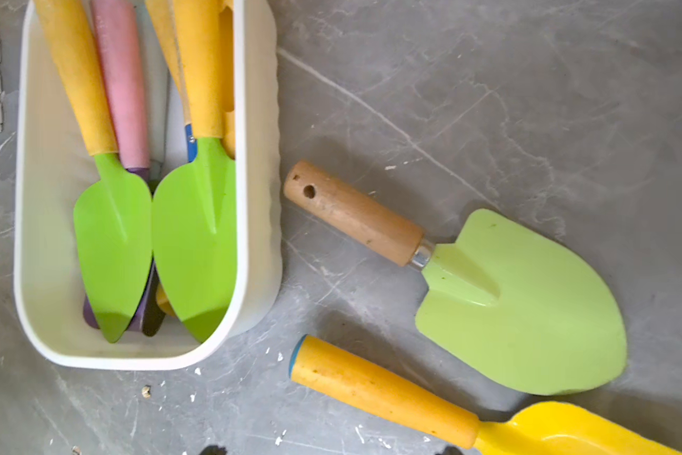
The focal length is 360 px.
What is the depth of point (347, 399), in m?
0.192
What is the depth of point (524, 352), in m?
0.188
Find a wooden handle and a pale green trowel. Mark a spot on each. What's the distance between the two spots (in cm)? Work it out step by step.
Wooden handle: at (392, 236), depth: about 19.2 cm
Pale green trowel: at (519, 308), depth: about 19.1 cm
Gap across the image: about 7.7 cm
Depth gap = 19.2 - 19.1 = 0.1 cm
Distance = sqrt(gap across the image^2 + depth gap^2) = sqrt(7.7^2 + 0.1^2) = 7.7 cm
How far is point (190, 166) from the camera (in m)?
0.220
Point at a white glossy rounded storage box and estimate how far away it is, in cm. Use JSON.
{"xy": [56, 170], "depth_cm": 24.1}
